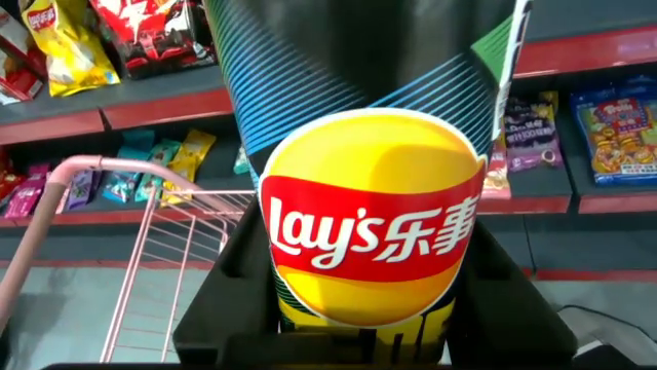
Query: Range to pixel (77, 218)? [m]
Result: about 1.118 m
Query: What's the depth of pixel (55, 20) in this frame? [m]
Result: about 0.597 m
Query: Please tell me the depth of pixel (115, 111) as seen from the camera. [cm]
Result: about 61.3 cm
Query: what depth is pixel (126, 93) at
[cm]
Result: about 61.0 cm
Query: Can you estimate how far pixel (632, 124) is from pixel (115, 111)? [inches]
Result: about 41.2 in
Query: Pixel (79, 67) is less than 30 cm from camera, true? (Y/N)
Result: N
